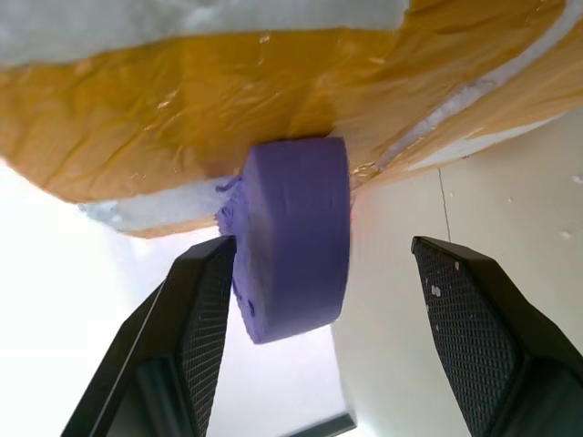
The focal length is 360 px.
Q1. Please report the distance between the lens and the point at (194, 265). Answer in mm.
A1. 78 mm.

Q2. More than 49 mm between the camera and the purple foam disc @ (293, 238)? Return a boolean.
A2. True

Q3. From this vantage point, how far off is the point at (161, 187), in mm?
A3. I'd estimate 99 mm.

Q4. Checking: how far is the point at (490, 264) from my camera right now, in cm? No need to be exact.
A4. That's 8 cm.

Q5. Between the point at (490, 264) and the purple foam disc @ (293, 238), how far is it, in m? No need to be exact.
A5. Somewhere around 0.04 m.

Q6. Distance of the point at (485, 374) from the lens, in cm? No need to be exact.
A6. Roughly 7 cm.

